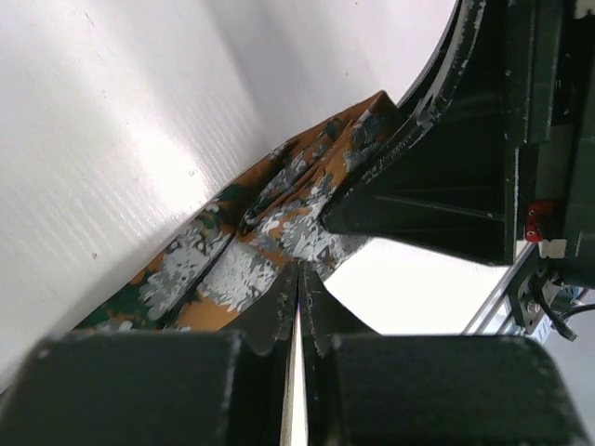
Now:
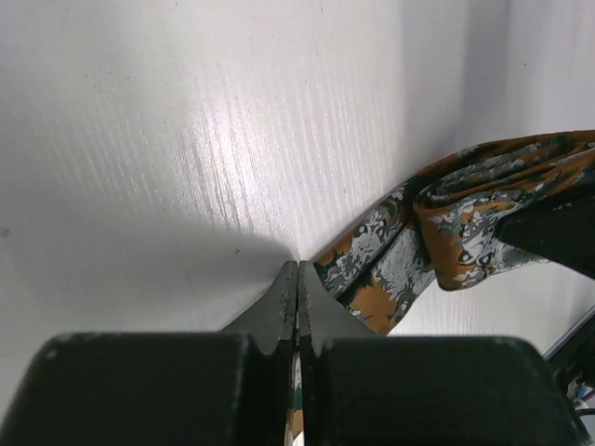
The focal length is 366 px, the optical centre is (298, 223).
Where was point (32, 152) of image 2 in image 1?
out of view
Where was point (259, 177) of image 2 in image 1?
[89, 187]
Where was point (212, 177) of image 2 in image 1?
[37, 199]
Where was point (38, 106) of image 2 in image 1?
out of view
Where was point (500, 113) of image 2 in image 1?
[345, 56]
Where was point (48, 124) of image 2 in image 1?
out of view
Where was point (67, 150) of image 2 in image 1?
out of view
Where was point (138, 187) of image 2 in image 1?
out of view
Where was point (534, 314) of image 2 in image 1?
hidden
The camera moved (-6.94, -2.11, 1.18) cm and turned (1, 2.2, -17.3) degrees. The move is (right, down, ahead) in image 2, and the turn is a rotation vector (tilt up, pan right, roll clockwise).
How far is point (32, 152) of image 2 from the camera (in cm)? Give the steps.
In image 1: out of view, so can't triangulate
Estimated depth ≈ 9.6 cm
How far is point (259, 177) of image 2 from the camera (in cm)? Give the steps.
In image 1: (89, 187)
Lens distortion: small
Without the rotation = (89, 187) rotated by (-1, -2.2, 17.3) degrees = (91, 129)
Disparity in x = 91 - 259 = -168 px
Pixels from centre = 91 - 298 = -207 px
Depth = (focal length * move right - pixels from centre * move ahead) / disparity = (366 * (-6.94) - (-207) * 1.18) / (-168) = (-2540.04 - (-244.26)) / (-168) = -2295.78 / (-168) = 13.7 cm
